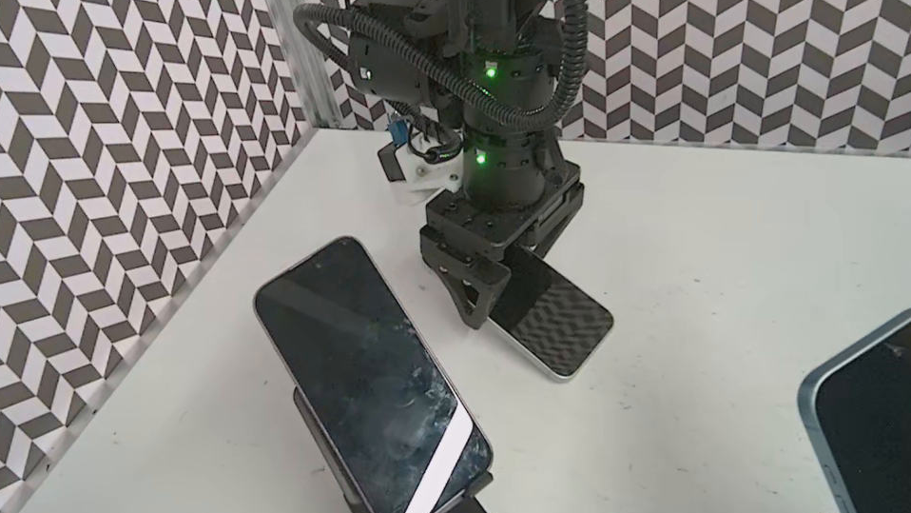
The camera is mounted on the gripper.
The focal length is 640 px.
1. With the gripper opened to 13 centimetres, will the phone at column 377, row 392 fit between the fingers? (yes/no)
yes
